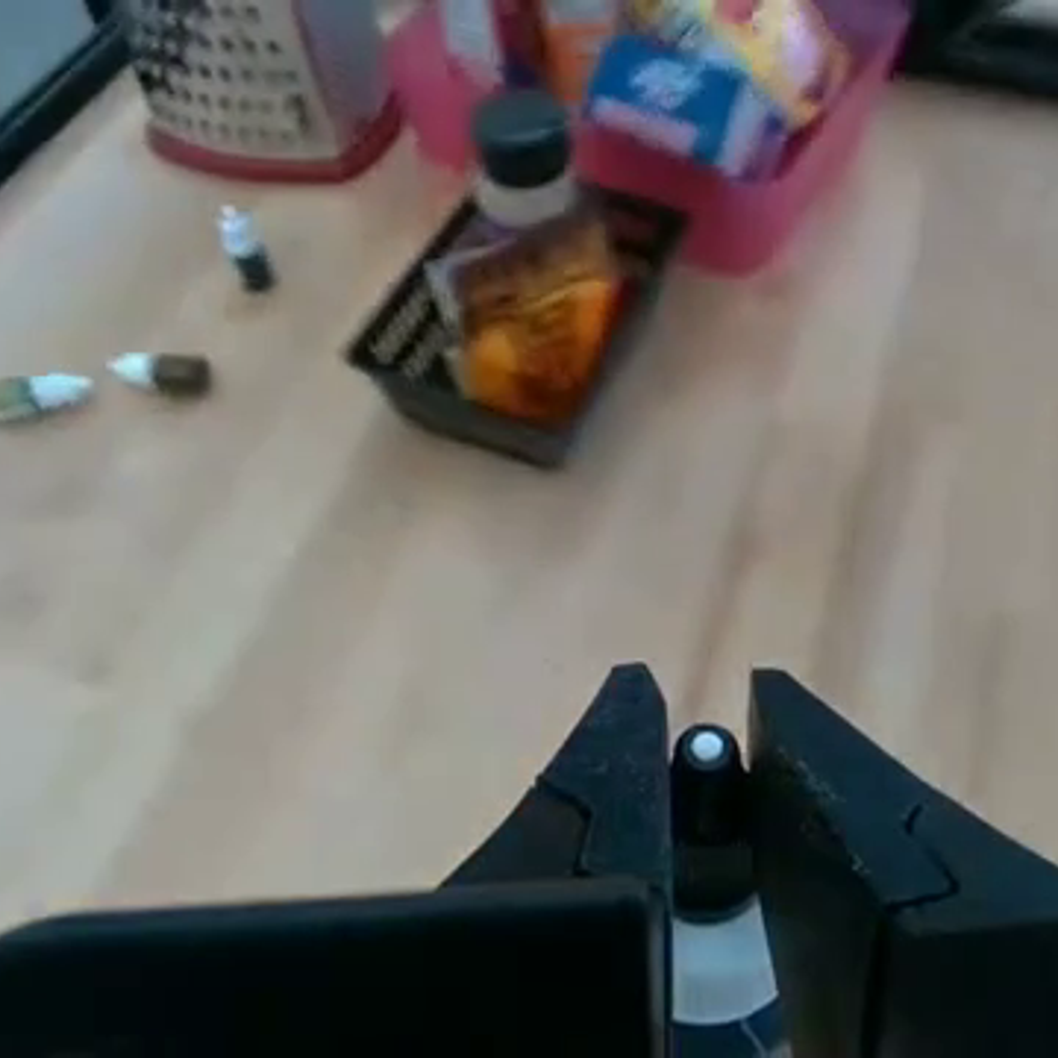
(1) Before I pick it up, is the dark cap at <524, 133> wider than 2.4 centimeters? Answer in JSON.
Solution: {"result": true}
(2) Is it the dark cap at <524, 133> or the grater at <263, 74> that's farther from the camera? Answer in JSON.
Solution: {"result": "grater"}
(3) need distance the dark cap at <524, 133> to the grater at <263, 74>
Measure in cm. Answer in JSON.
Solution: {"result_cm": 20.8}
